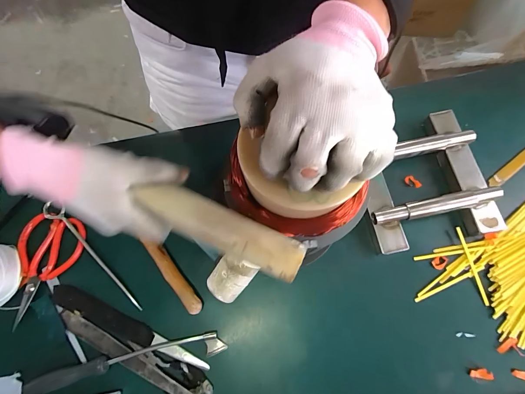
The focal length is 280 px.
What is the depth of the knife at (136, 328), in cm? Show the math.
Edge pixels: (54, 286), (206, 370)
Actual span across the view ≈ 24.0 cm
Span in the image = √((206 − 54)² + (370 − 286)²) = 174 px
Depth = focal length × actual span ÷ span in the image = 280 × 24.0 ÷ 174 = 38.6 cm
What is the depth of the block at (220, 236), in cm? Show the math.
Edge pixels: (132, 187), (299, 267)
Actual span across the view ≈ 16.6 cm
Span in the image = √((299 − 132)² + (267 − 187)²) = 185 px
Depth = focal length × actual span ÷ span in the image = 280 × 16.6 ÷ 185 = 25.1 cm
